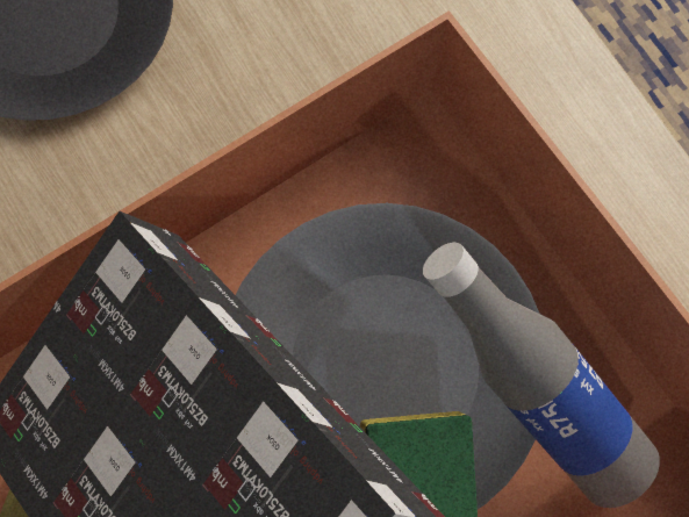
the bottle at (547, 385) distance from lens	85.0 cm.
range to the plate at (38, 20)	109.2 cm.
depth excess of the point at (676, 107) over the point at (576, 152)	81.6 cm.
